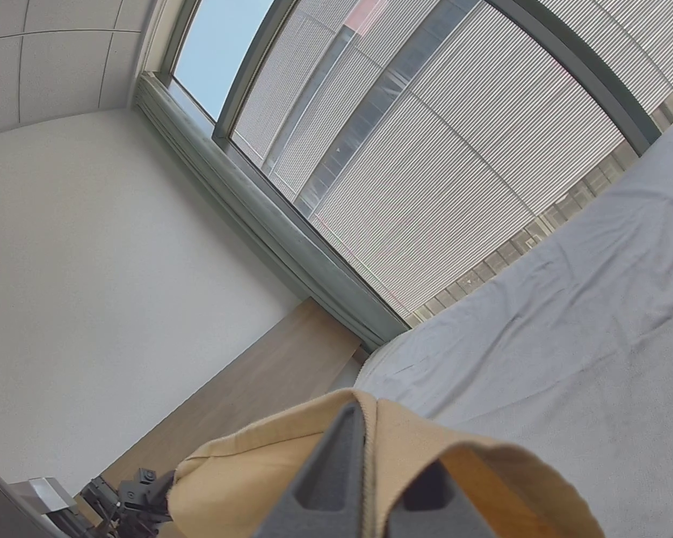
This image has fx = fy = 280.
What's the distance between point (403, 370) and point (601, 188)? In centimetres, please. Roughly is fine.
roughly 106 centimetres

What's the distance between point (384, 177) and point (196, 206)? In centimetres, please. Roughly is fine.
roughly 116 centimetres

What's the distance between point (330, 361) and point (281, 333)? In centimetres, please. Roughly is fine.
roughly 28 centimetres

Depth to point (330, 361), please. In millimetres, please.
roughly 1379 millimetres

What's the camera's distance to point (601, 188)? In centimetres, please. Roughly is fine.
roughly 75 centimetres

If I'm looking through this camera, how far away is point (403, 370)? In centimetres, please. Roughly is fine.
roughly 101 centimetres

